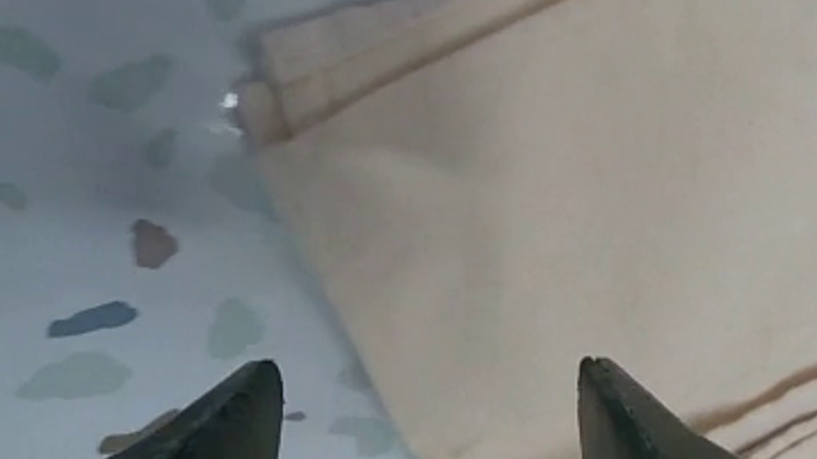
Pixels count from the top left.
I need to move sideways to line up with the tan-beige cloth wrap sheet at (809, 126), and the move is 8.9 cm to the right.
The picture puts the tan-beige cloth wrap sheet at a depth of 21.7 cm.
